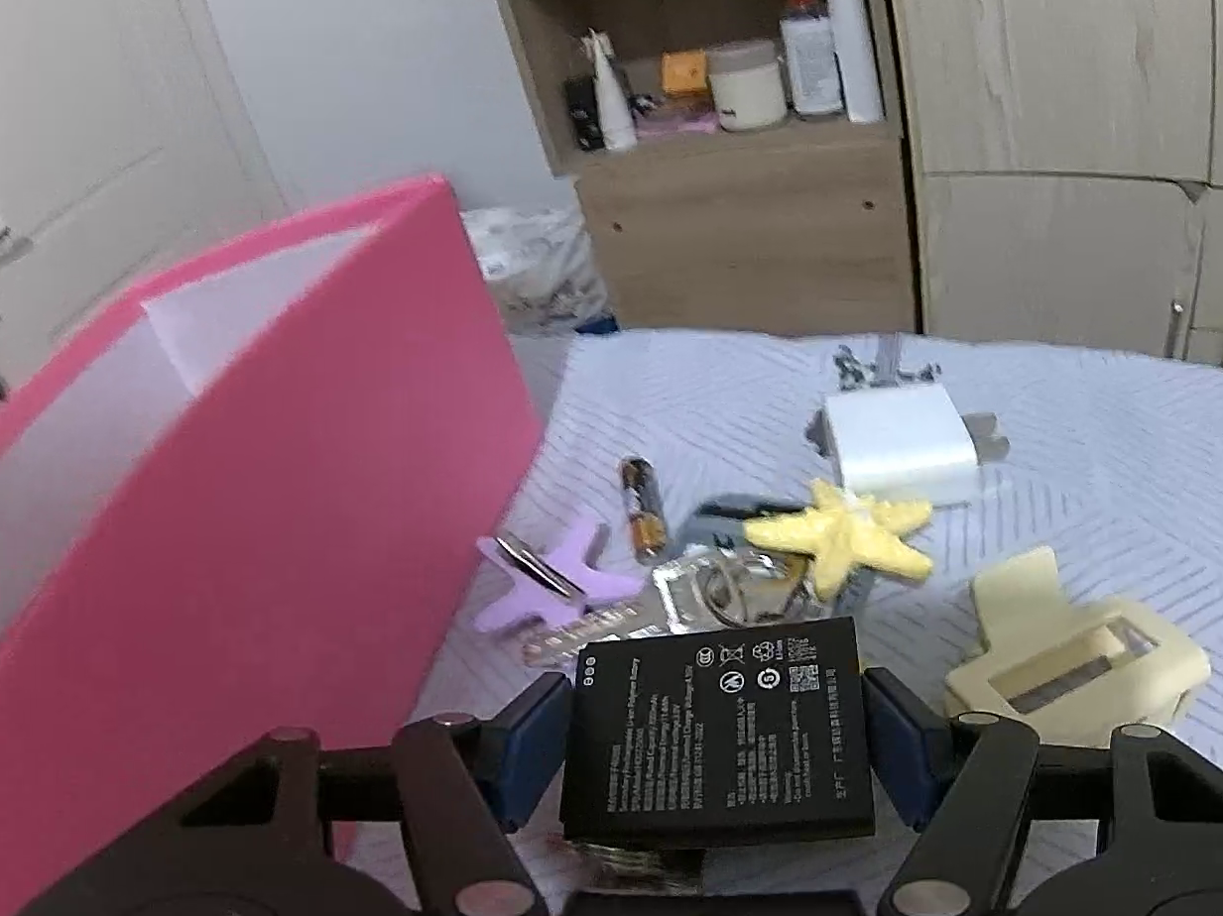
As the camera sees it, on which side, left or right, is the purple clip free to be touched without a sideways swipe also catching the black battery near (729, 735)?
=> left
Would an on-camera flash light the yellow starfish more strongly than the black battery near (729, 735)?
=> no
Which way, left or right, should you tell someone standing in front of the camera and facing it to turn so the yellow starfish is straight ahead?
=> left
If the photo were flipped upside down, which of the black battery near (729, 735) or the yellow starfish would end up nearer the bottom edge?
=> the yellow starfish
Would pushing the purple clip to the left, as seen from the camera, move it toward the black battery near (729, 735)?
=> no
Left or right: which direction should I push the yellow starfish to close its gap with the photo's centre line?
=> left
